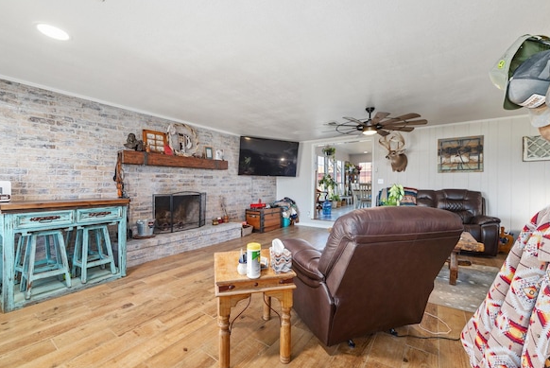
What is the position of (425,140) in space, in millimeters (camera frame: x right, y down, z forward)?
(3205, -923, 5078)

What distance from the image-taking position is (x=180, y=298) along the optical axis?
2.42 metres

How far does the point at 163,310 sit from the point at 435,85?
151 inches

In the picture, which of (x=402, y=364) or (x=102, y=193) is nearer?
(x=402, y=364)

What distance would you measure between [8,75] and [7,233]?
178 centimetres

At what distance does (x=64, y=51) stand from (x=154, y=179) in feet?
7.34

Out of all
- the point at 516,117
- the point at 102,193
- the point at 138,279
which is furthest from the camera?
the point at 516,117

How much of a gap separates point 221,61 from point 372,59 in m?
1.44

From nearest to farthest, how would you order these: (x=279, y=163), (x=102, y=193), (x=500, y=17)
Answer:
1. (x=500, y=17)
2. (x=102, y=193)
3. (x=279, y=163)

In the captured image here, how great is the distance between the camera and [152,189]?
4.03 m

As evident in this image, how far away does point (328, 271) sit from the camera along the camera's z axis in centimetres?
150

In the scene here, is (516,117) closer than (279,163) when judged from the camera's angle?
Yes

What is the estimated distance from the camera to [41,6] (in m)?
1.58

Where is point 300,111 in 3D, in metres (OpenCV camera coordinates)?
(0.41, -1.19, 3.90)

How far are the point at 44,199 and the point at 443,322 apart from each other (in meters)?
4.48

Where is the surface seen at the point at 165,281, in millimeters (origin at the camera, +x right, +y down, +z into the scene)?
(-1303, 1162, 2812)

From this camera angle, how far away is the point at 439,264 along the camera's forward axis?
5.33 feet

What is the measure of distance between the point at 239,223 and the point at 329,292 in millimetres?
3802

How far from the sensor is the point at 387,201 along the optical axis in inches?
109

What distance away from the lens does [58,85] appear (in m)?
2.86

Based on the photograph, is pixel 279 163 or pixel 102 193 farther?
pixel 279 163

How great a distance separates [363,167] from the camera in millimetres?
11697

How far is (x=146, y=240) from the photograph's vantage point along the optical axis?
351 centimetres
